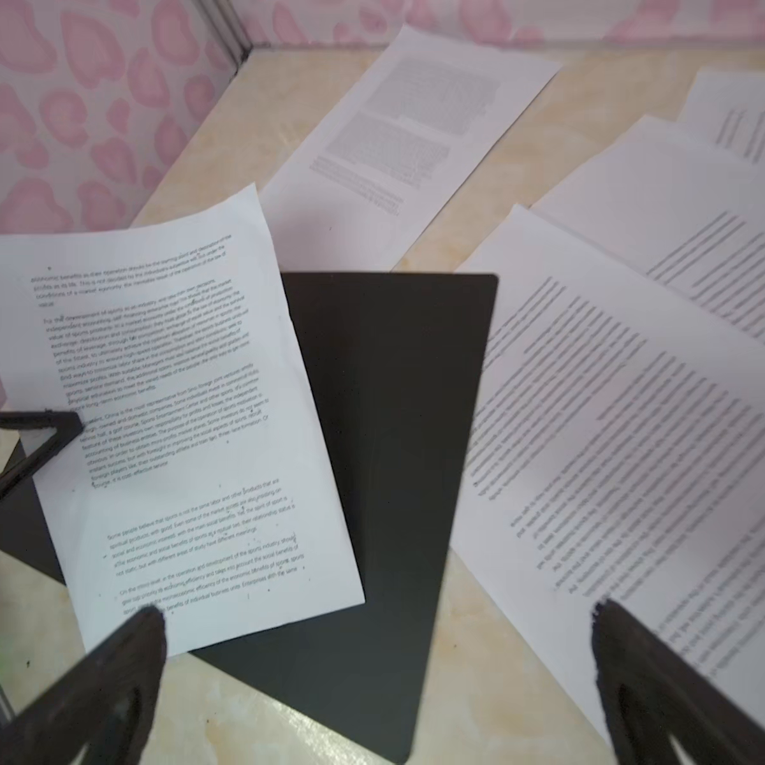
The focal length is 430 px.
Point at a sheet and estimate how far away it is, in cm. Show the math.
Position in the image: (408, 134)
Opposite edges: (293, 269), (480, 46)
Apparent span = sqrt((480 - 293)^2 + (269 - 46)^2) = 291 px
True span: about 29.1 cm
Depth = focal length * true span / apparent span = 430 * 29.1 / 291 = 43.0 cm
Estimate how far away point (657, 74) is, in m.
0.352
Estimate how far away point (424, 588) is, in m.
0.269
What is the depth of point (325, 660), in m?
0.274
